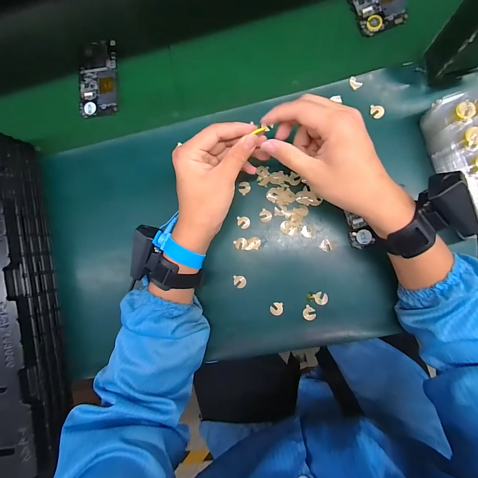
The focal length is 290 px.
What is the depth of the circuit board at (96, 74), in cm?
46.3
